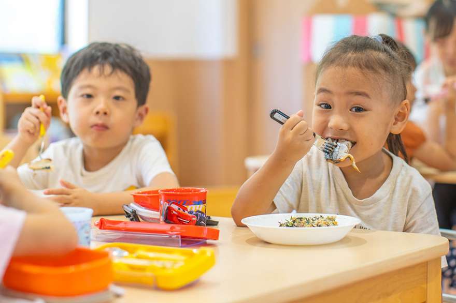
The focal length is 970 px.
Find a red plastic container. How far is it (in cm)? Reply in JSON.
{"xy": [160, 229], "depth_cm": 143.2}
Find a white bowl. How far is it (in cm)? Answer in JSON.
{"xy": [298, 233], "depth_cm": 140.1}
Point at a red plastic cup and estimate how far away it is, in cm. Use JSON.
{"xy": [183, 206], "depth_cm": 153.2}
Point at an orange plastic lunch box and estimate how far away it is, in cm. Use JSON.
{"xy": [61, 273], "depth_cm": 108.8}
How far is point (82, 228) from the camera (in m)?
1.275
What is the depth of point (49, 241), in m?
1.127
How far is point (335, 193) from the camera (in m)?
1.801
